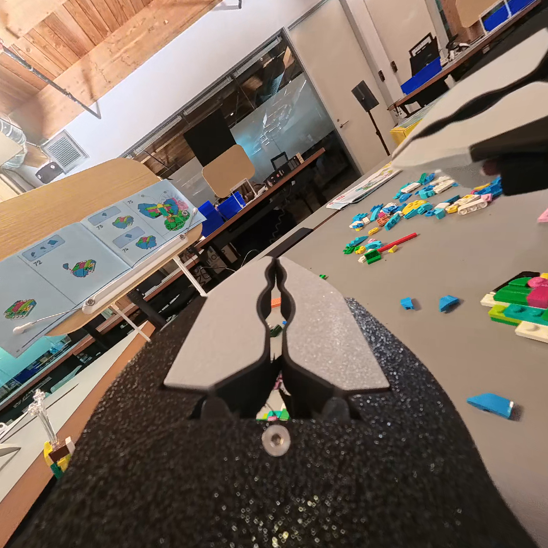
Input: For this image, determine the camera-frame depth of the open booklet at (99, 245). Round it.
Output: around 42 centimetres
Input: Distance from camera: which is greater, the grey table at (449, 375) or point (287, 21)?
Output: point (287, 21)
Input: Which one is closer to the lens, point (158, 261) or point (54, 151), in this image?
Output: point (158, 261)
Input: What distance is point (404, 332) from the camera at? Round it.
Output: around 18 centimetres
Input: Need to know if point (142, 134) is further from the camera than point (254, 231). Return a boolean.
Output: true
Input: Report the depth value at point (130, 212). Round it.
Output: around 46 centimetres
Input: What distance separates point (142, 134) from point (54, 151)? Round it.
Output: around 115 centimetres
